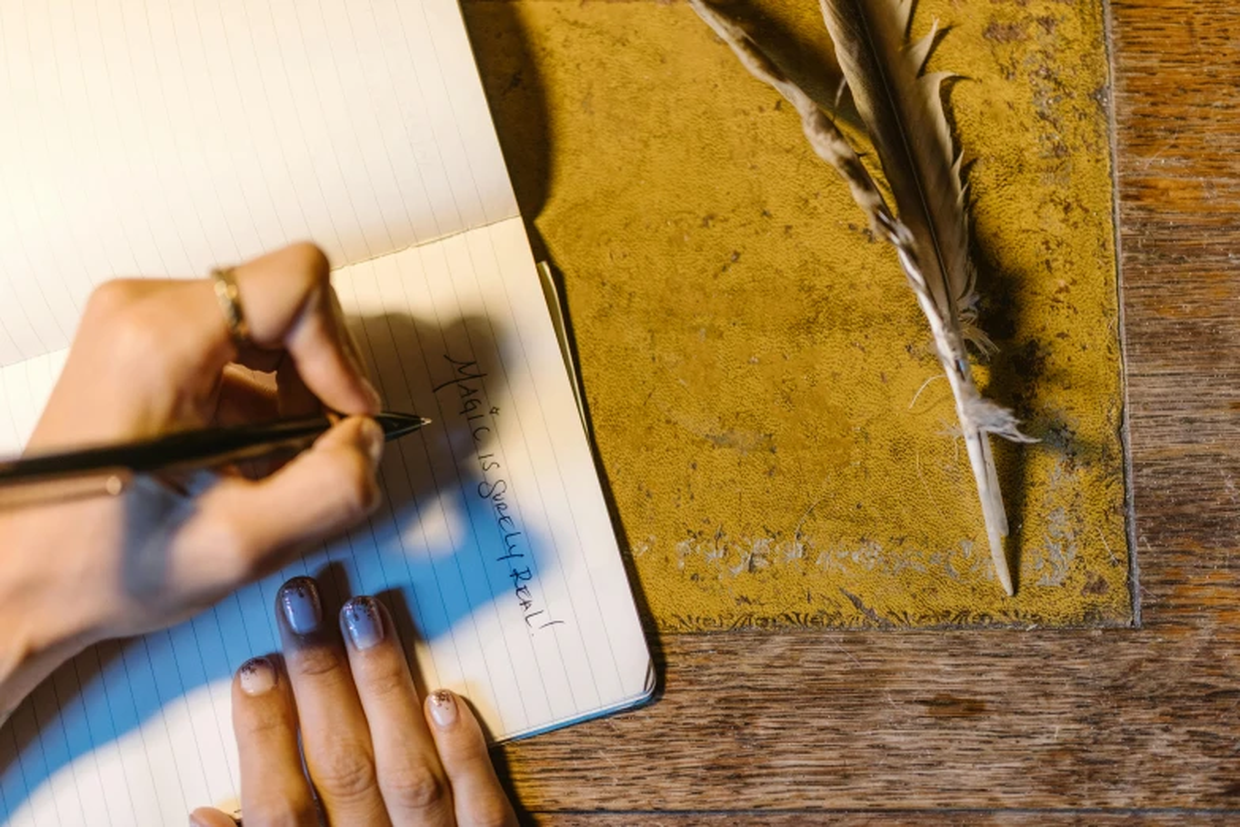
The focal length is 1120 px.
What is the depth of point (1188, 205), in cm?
30.6
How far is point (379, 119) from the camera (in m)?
0.292
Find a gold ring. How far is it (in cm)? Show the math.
Position in the image: (232, 304)
Endpoints: (219, 268), (244, 346)
Size in pixels = sqrt((244 - 219)**2 + (346 - 268)**2) = 82 px
True size ~ 1.8 cm
Depth = focal length * true size / size in pixels = 1120 * 1.8 / 82 = 24.6 cm
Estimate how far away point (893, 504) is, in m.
0.306
